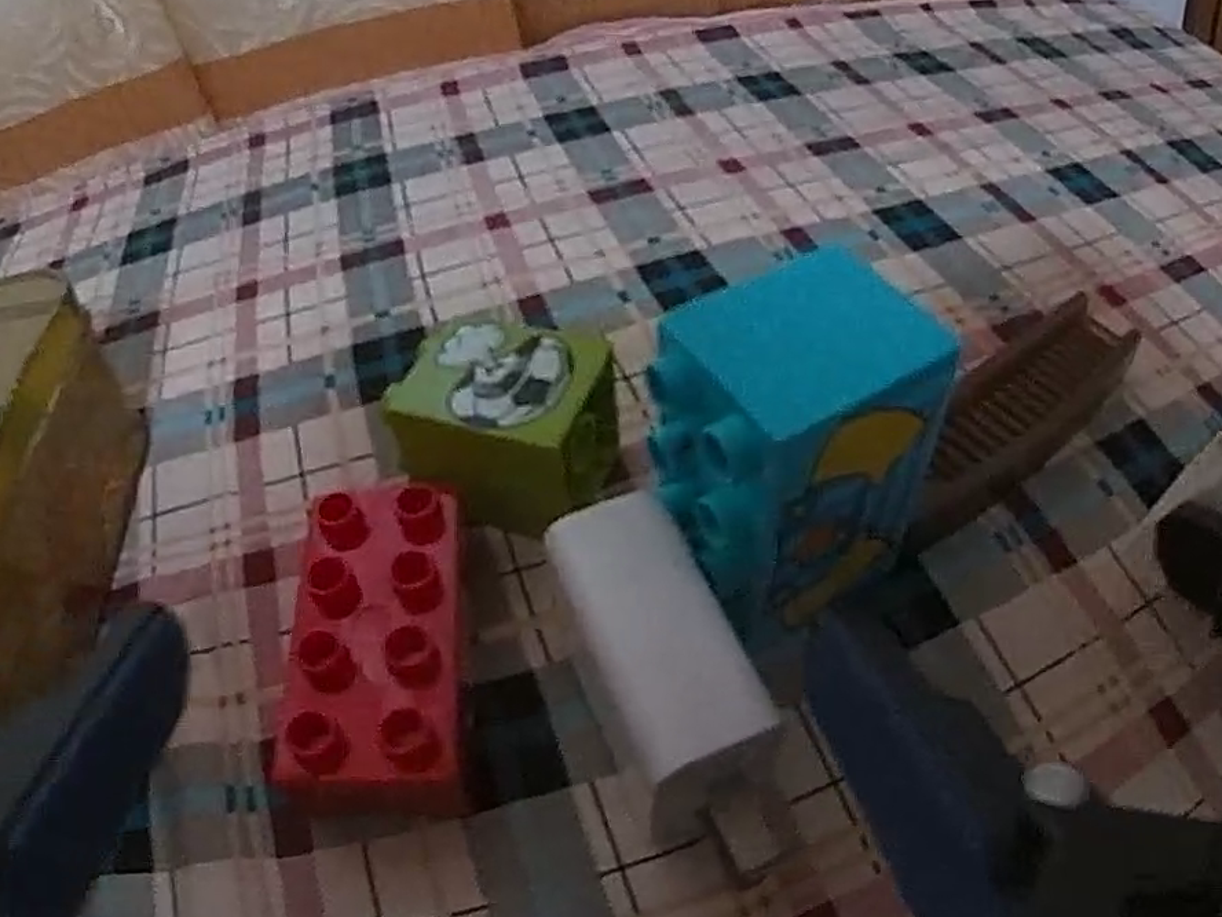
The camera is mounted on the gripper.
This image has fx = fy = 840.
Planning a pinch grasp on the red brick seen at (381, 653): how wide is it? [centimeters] 3.0 cm
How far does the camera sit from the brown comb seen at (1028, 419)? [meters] 0.159 m
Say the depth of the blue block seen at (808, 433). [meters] 0.109 m
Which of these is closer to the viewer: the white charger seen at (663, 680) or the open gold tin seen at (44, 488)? the white charger
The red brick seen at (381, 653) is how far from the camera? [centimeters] 14.0 cm
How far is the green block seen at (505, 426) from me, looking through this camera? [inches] 6.3 in
